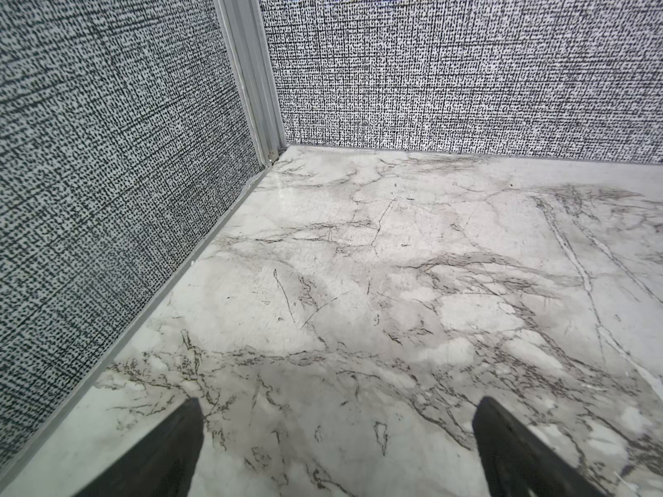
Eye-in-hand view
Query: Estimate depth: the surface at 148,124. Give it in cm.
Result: 30.5
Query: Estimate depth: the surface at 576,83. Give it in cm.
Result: 34.0
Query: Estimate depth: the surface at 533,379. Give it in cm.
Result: 17.5
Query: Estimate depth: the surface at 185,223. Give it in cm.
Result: 36.4
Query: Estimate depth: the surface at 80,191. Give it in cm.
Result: 25.1
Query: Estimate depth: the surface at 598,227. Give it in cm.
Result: 26.1
